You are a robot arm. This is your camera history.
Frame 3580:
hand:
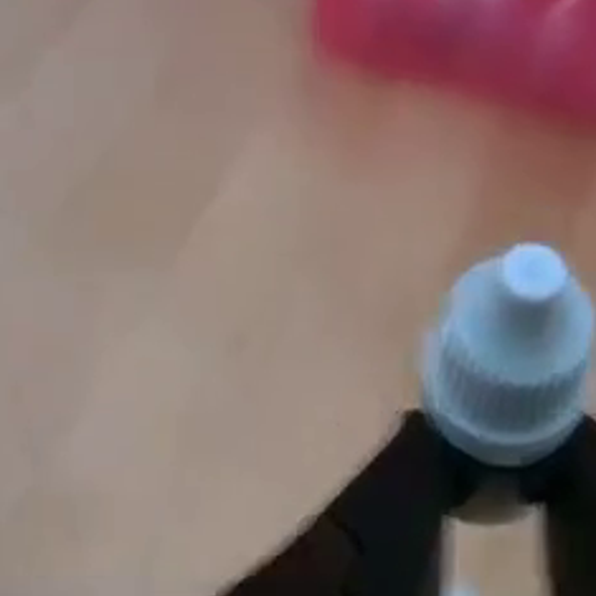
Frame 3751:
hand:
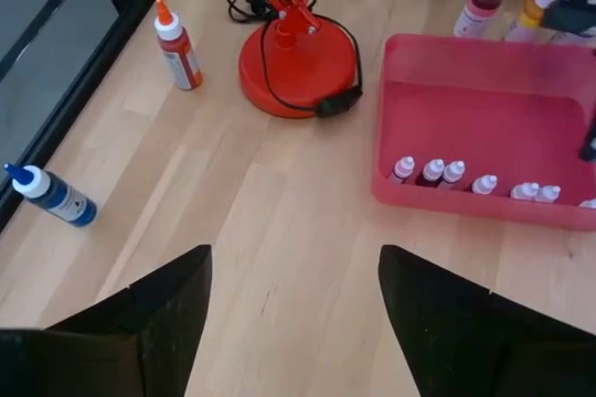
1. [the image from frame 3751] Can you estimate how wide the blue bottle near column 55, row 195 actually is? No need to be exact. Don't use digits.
Three centimetres
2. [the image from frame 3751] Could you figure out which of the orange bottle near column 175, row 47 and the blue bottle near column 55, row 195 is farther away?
The orange bottle
